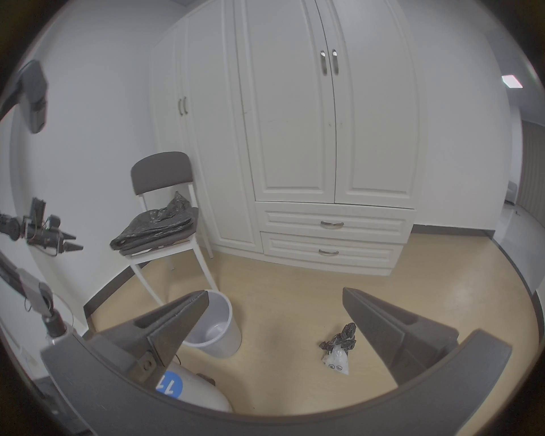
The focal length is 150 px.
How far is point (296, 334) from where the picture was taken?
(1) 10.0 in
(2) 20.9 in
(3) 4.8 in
2
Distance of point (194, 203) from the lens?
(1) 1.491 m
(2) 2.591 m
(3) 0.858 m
3
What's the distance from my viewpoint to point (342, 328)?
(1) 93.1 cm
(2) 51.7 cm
2
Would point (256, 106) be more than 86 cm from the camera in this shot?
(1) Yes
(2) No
2
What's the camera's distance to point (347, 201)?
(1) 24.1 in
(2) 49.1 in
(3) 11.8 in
1
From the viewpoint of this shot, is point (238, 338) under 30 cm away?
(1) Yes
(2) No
2
